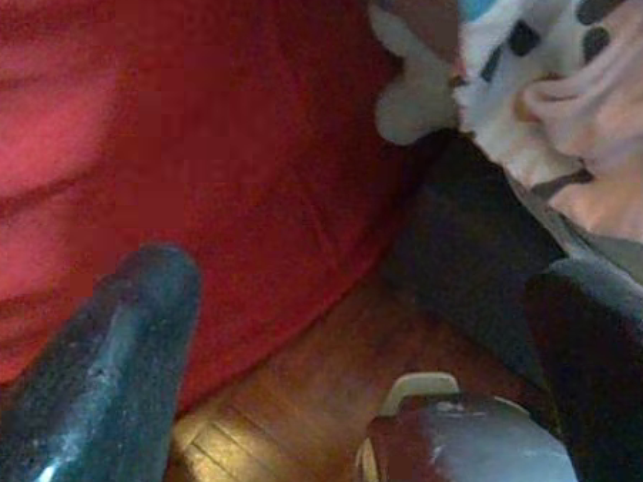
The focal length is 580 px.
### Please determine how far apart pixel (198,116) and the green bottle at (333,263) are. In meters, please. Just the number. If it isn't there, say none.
none

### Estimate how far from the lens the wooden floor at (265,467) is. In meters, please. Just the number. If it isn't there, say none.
0.530

